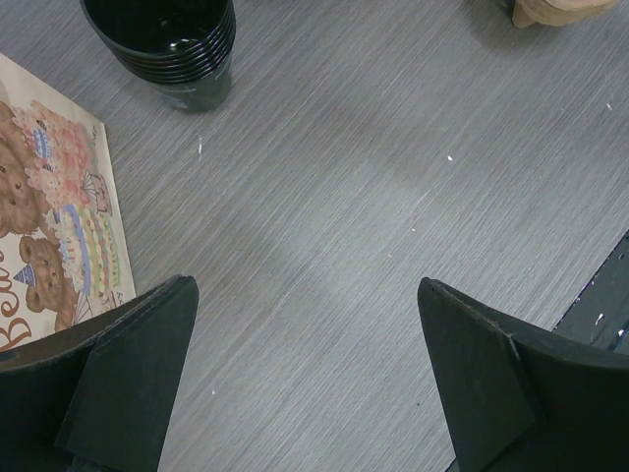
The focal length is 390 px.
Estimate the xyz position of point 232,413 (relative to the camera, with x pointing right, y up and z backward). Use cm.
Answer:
(-7.5, -15.8, -34.6)

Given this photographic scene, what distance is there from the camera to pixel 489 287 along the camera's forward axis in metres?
0.377

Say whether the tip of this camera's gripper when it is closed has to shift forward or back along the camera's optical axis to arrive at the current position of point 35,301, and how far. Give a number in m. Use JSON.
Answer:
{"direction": "forward", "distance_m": 0.058}

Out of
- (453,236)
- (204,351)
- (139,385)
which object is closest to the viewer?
(139,385)

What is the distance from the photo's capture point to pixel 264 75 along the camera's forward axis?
14.41 inches

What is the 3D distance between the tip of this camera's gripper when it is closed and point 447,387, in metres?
0.061

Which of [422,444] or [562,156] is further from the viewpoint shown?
[562,156]

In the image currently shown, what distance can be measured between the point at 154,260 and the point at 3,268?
15.8cm

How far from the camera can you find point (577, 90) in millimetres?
399

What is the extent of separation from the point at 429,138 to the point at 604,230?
0.207 metres

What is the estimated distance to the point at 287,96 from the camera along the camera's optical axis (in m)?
0.367

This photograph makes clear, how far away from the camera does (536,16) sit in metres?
0.350

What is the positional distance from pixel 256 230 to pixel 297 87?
0.470 feet

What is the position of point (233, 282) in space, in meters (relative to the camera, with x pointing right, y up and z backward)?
(-0.075, -0.041, -0.353)

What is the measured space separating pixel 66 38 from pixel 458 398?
16.78 inches

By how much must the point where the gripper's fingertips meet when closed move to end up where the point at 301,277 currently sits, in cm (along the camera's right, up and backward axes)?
(-1.0, -1.9, -21.0)

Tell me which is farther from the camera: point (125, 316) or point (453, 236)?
point (453, 236)

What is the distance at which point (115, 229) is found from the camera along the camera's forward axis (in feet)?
1.070

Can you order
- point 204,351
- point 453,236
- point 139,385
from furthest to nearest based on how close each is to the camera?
point 453,236, point 204,351, point 139,385

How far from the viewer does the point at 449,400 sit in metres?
0.119

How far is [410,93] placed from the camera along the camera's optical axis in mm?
380

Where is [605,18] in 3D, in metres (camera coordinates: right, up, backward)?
(0.309, 0.234, -0.407)

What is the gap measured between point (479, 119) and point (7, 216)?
0.391 m

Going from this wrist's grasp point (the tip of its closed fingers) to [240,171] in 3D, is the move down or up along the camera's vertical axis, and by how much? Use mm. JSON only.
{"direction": "up", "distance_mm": 80}

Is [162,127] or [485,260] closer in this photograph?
[162,127]

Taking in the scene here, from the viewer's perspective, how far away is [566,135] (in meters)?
0.395

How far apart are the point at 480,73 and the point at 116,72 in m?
0.353
